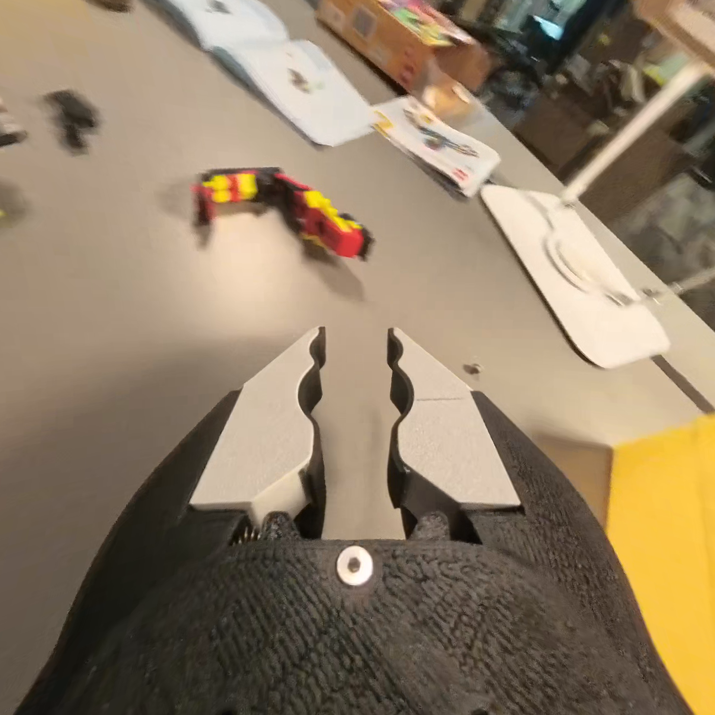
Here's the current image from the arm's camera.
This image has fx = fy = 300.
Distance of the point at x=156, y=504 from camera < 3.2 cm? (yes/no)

No.

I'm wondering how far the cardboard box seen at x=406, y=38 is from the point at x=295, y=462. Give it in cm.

The distance is about 46.4 cm.

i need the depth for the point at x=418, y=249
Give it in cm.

24.7 cm.

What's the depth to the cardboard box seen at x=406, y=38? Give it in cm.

Maybe 33.2 cm.

